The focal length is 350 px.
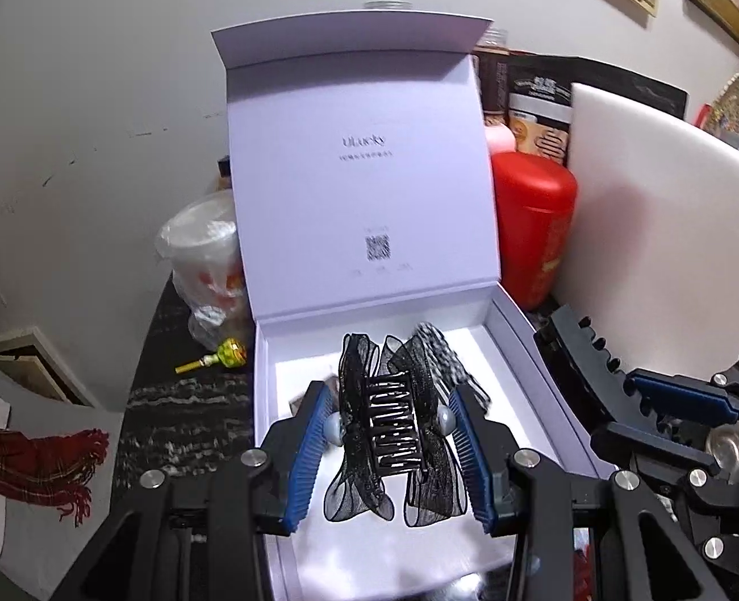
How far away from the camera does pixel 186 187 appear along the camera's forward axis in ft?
1.381

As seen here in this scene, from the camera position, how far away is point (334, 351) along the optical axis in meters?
0.322

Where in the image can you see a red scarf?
(19,456)

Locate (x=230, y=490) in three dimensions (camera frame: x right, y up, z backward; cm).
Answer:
(-3.2, -4.2, -6.5)

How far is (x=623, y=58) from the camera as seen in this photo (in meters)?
0.363

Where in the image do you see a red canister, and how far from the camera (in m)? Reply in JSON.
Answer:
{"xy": [533, 223], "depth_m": 0.284}

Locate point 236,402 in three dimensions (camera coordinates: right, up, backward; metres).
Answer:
(-0.121, -0.091, -0.290)

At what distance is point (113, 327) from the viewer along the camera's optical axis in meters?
0.542

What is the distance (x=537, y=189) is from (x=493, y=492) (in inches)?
10.66

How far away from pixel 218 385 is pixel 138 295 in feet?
1.123

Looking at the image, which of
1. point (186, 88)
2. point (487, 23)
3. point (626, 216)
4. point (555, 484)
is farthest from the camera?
point (186, 88)

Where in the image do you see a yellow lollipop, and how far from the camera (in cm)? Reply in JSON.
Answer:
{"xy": [218, 356], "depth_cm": 31.1}

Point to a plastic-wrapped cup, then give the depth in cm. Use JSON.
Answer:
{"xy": [205, 258], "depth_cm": 26.5}

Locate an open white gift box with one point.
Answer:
(541, 374)

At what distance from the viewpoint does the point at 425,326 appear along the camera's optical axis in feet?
0.999

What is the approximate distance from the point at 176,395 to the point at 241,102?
273 mm

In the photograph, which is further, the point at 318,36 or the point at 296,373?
the point at 296,373

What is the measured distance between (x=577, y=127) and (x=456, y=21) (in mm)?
152

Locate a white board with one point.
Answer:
(689,235)

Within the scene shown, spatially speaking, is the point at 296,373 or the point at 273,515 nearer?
the point at 273,515

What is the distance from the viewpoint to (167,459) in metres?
0.243

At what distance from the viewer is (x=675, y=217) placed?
0.627 ft

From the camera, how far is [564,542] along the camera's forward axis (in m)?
0.047
